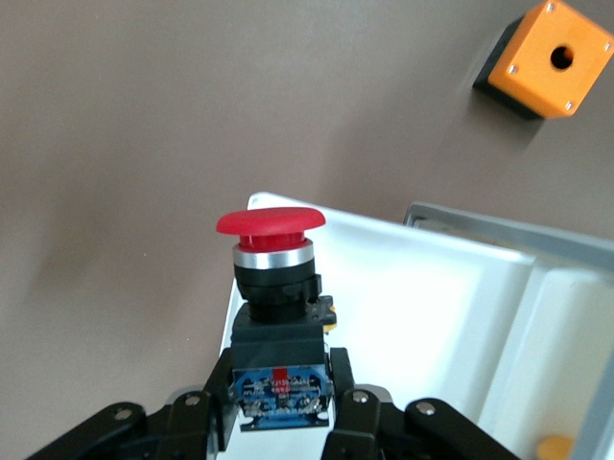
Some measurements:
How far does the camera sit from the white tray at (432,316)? 10.2 in.
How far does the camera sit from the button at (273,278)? 4.9 in.
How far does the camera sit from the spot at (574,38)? 12.8 in.
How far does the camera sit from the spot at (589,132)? 15.8 in.
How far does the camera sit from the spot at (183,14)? 14.4 in.
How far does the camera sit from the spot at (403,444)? 4.1 in.
